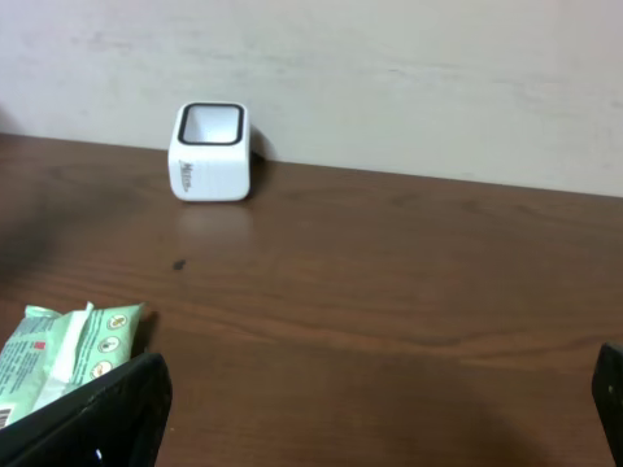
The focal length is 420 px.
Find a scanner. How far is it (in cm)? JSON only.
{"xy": [209, 153], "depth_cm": 46.9}
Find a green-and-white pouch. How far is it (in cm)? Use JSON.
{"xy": [47, 357], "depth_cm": 25.9}
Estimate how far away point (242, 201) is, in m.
0.504
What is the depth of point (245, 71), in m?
0.559
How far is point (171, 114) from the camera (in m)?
0.596
